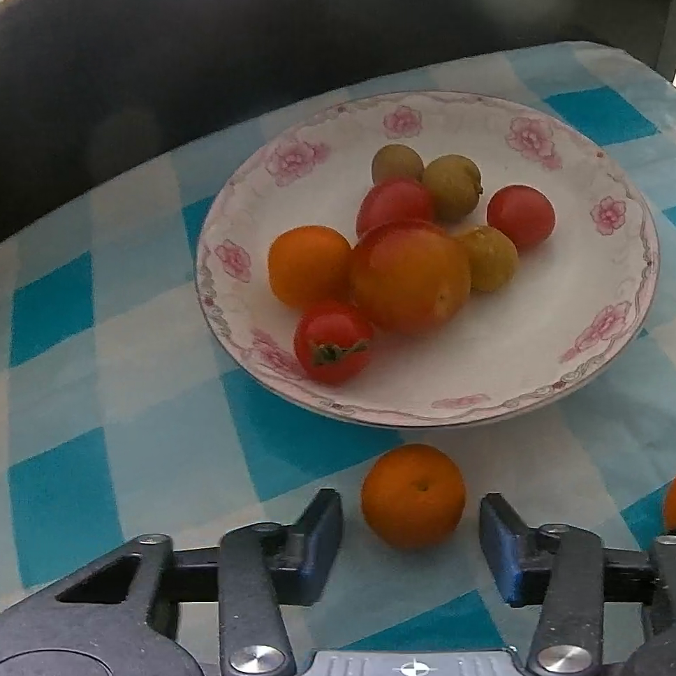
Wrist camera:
which is nearer, the blue-and-white checked cloth near (99,421) or the red tomato near (332,333)
[A] the red tomato
[B] the blue-and-white checked cloth
A

Can you estimate how wide the red tomato near (332,333) actually is?
[A] 0.025 m
[B] 0.041 m
A

What's the camera's distance to the white floral plate near (522,346)?
[A] 0.195 m
[B] 0.112 m
[C] 0.339 m
[D] 0.064 m
A

Based on this photo, what's the distance between the blue-and-white checked cloth near (99,421) and the white floral plate near (522,346)?
[A] 0.176 m
[B] 0.082 m
A

